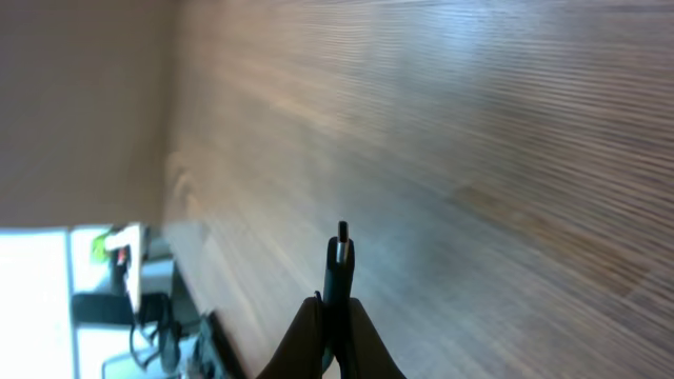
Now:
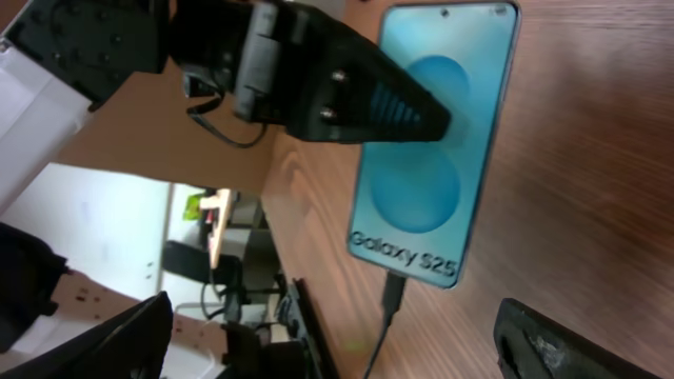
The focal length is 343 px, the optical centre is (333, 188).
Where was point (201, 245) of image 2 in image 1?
[117, 290]
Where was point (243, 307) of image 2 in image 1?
[180, 345]
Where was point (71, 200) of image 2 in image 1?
out of view
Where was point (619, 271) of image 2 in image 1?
[482, 256]
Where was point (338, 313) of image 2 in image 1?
[252, 343]
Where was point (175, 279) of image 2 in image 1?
[93, 335]
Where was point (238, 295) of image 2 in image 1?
[172, 332]
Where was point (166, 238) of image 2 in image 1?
[73, 291]
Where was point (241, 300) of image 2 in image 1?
[177, 337]
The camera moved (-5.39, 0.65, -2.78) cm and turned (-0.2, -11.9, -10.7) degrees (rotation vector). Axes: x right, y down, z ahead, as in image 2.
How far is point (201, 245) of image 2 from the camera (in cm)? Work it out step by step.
Match in image 1: (117, 290)
Lens distortion: small
With the camera's turn undone = (117, 290) rotated by (0.2, 11.9, 10.7) degrees = (193, 247)
Parallax in x = 193 - 201 = -8 px, too small to triangulate
Depth: about 265.2 cm
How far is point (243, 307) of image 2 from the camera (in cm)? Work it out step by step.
Match in image 1: (180, 345)
Lens distortion: small
With the camera's turn undone = (180, 345) rotated by (0.2, 11.9, 10.7) degrees = (235, 310)
Parallax in x = 235 - 243 = -8 px, too small to triangulate
Depth: about 265.6 cm
